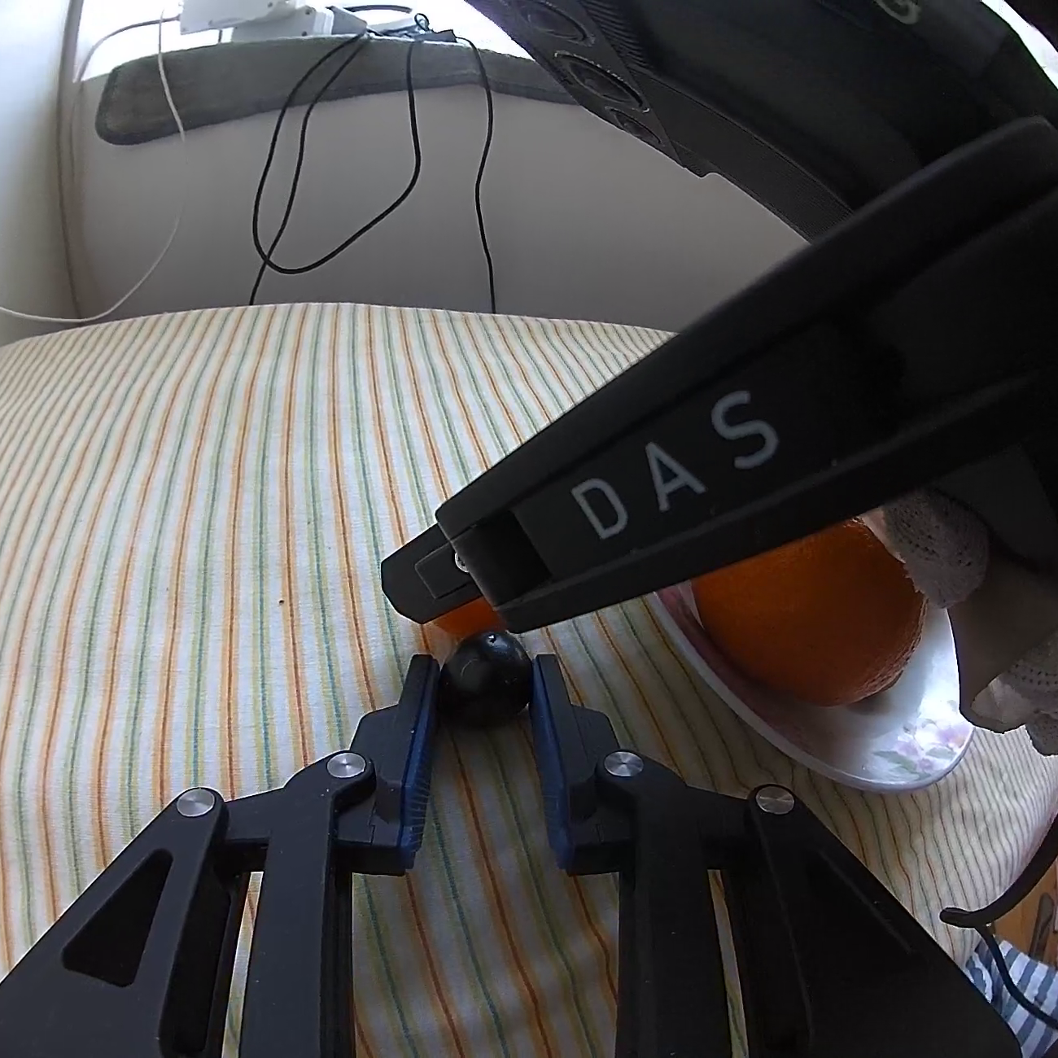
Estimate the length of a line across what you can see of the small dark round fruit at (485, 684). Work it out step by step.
Actual size ≈ 2.3 cm
Edges: (485, 632), (485, 727)
Size in the image = 727 - 632 = 95 px
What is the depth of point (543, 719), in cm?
9.6
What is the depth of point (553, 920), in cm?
9.0
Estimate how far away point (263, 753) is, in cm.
10.7
